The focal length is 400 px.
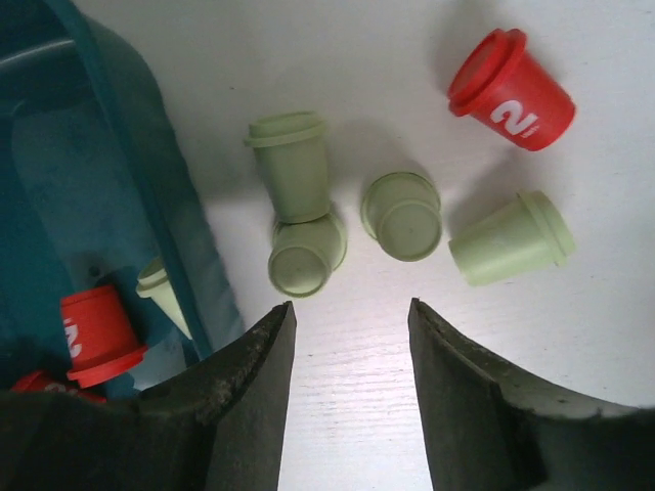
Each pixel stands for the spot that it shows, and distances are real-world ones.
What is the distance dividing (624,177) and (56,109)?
263mm

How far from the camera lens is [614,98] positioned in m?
0.167

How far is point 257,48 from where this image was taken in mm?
175

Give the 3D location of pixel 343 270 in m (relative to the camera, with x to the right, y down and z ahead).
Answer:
(0.007, 0.012, 0.199)

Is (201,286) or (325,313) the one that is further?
(325,313)

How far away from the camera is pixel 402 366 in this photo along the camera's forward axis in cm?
21.0

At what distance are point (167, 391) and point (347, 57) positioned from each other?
0.152 meters

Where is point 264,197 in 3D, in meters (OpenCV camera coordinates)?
(-0.031, -0.024, 0.193)

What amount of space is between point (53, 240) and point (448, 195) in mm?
203

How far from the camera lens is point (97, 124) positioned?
0.189 metres

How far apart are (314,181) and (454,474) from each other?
114 mm

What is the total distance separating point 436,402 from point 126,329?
16.5 cm

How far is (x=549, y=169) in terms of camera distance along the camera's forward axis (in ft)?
0.582

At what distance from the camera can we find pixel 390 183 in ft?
0.551

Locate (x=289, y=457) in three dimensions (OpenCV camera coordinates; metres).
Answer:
(-0.023, 0.124, 0.234)

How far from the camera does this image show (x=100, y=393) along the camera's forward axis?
23.2 centimetres

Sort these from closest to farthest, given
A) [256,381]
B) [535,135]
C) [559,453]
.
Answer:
1. [559,453]
2. [256,381]
3. [535,135]

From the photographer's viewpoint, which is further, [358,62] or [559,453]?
[358,62]

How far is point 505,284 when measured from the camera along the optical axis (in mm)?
193

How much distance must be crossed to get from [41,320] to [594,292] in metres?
0.291

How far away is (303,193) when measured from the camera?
0.544 ft

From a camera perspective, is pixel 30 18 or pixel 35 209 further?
pixel 35 209

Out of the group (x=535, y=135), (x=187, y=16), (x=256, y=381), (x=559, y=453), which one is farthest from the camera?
(x=187, y=16)
